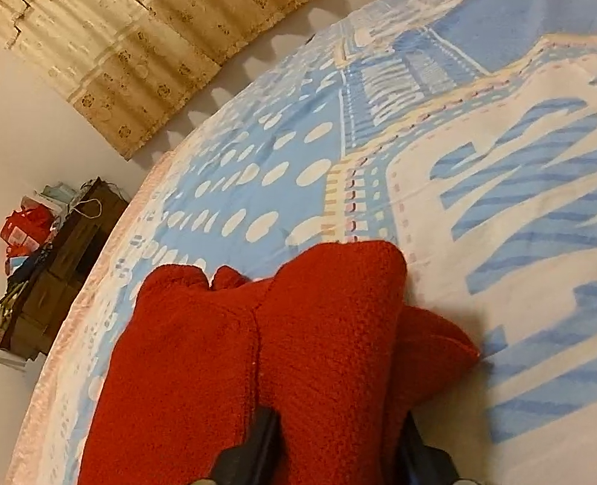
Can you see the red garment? Yes
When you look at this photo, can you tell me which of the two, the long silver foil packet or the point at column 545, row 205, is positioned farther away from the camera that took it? Not in view
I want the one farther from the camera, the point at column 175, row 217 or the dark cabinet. The dark cabinet
